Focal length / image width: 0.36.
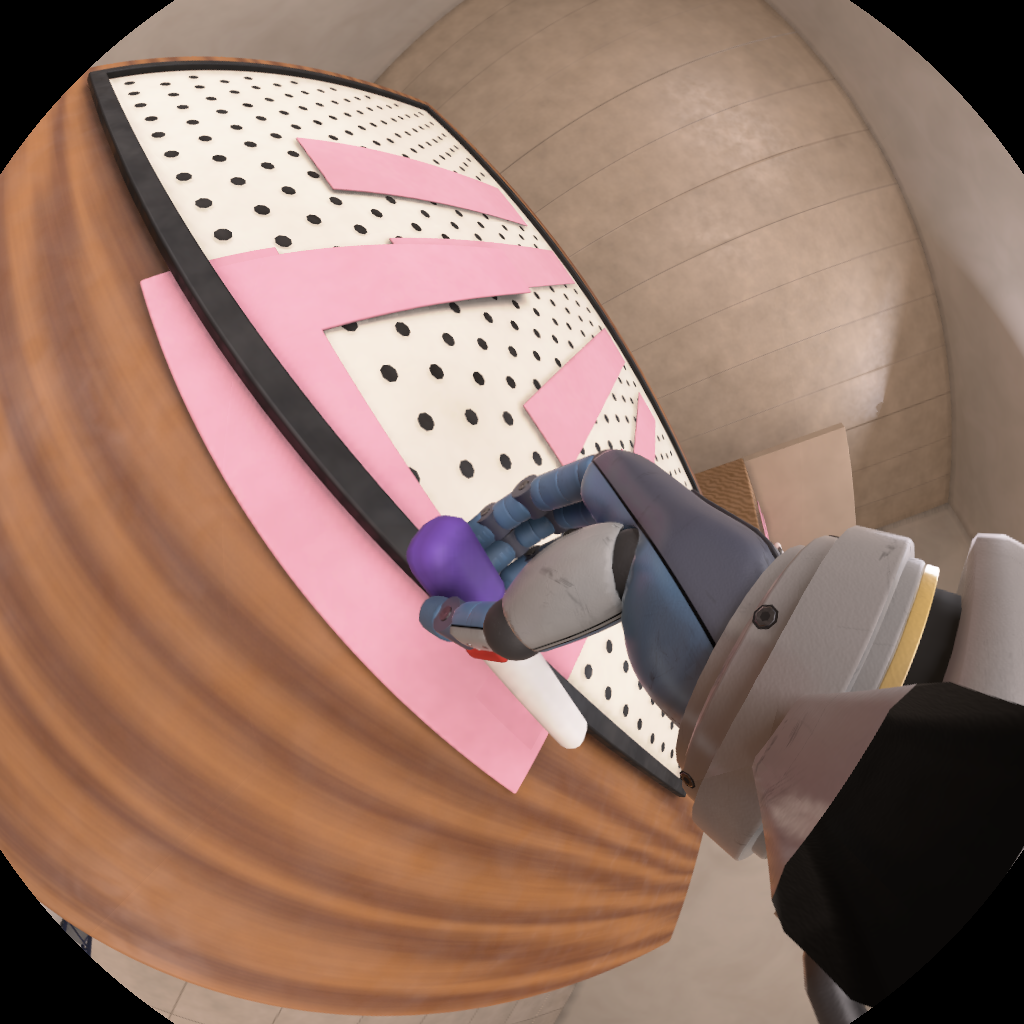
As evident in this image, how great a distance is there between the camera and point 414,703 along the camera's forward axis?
0.716ft

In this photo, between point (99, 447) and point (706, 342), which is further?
point (706, 342)

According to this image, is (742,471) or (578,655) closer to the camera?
(578,655)

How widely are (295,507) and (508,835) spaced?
0.311 meters

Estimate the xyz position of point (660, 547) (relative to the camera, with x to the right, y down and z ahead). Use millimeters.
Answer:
(30, 7, 69)

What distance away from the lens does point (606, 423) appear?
1.987ft

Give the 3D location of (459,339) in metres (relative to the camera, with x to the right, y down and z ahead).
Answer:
(-0.056, -0.183, 0.361)

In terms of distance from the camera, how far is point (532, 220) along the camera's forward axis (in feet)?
2.310

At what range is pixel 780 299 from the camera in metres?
1.458

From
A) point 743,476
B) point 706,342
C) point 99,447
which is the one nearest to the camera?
point 99,447

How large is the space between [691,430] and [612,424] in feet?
6.343

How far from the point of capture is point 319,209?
249 mm

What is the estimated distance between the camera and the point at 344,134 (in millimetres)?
296

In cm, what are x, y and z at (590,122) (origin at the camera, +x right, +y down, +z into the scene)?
(42.9, -213.1, 117.6)

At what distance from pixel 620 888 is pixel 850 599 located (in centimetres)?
59.9

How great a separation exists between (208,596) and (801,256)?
2.527 metres

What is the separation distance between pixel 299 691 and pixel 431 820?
0.446ft

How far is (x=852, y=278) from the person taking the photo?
114.2cm

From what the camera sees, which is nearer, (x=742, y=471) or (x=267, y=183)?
(x=267, y=183)

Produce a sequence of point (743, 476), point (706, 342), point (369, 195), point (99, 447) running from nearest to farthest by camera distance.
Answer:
point (99, 447), point (369, 195), point (743, 476), point (706, 342)

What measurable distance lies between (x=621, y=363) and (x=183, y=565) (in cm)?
87.2

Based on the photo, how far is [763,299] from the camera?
1.508 meters

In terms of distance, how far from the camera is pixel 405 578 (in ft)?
0.792
